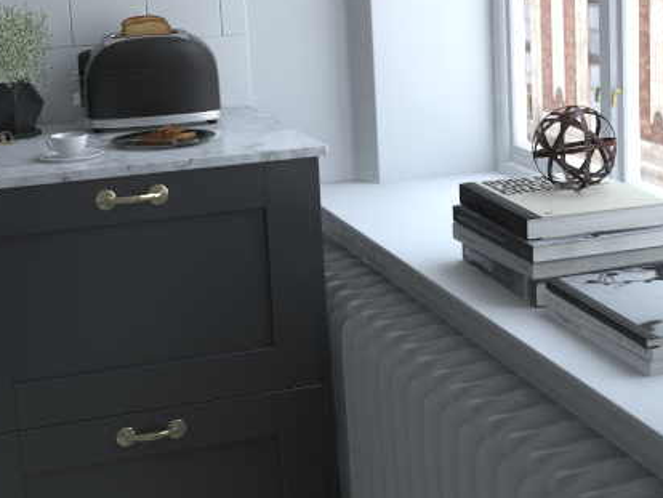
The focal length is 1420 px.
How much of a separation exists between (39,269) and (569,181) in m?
0.97

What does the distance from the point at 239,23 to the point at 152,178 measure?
2.39 feet

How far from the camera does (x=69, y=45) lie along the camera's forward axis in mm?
3150

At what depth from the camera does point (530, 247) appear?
2.24 metres

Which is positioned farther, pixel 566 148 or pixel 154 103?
pixel 154 103

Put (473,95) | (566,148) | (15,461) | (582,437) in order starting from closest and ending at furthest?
(582,437), (566,148), (15,461), (473,95)

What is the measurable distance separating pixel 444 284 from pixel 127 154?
69cm

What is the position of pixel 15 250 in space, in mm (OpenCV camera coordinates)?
(-570, 2, 2606)

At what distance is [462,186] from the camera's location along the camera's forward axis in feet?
8.36

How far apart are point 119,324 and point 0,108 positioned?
58 cm

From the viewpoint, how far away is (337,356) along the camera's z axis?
2867 millimetres

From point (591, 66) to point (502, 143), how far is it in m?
0.46

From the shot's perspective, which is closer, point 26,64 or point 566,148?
point 566,148

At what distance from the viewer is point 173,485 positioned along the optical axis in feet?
9.16

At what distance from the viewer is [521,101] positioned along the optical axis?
3.32 meters

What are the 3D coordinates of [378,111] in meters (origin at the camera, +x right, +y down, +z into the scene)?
(0.11, -0.32, 3.29)

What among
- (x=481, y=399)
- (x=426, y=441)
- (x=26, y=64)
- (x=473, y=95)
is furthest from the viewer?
(x=473, y=95)

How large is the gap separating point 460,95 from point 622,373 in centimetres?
150

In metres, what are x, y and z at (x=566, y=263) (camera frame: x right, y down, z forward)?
(0.38, 0.02, 2.29)

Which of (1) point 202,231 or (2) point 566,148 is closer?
(2) point 566,148

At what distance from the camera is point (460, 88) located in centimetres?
334

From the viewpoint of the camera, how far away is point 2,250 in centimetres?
260

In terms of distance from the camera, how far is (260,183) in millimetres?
2699
